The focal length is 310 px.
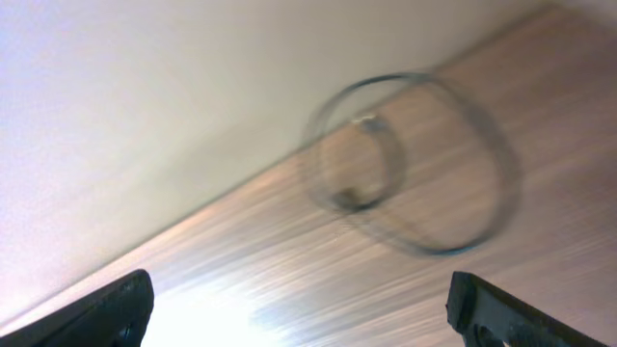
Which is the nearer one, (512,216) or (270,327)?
(512,216)

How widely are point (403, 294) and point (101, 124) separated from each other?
1.207 ft

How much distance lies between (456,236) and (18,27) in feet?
1.43

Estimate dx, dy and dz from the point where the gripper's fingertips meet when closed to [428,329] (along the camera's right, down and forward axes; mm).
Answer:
(120, 118, 208)

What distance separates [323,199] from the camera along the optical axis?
414mm

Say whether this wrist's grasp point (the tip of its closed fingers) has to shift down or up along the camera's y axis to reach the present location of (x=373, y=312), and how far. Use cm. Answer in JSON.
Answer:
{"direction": "down", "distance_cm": 11.4}

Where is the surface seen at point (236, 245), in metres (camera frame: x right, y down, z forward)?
(-0.097, 0.102, 0.440)

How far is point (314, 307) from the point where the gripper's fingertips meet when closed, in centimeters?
28.9

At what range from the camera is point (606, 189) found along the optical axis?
292 mm

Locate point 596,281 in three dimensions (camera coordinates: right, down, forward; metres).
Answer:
(0.251, 0.094, 0.268)

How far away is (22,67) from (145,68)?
95 millimetres

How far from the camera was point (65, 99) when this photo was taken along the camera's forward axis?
0.30m

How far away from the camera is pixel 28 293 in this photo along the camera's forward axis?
0.54 metres

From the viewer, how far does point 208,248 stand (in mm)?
458

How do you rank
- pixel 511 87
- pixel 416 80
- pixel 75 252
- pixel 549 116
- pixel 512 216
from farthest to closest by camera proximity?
pixel 75 252 > pixel 416 80 > pixel 511 87 > pixel 549 116 > pixel 512 216

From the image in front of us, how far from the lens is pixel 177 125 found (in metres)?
0.37

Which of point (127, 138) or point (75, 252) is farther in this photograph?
point (75, 252)

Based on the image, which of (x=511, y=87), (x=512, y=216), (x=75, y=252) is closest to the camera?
(x=512, y=216)

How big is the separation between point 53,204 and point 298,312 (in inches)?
13.51

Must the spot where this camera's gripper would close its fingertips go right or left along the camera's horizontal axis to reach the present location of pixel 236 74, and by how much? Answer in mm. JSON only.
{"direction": "left", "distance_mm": 74}

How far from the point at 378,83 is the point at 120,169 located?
34.9cm

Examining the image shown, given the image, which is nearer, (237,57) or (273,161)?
(237,57)

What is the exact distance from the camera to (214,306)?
0.41 m

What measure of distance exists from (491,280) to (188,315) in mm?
372

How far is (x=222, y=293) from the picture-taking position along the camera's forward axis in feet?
1.36

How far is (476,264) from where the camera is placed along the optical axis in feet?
1.02

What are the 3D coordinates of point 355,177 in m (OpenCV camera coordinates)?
(0.065, 0.007, 0.408)
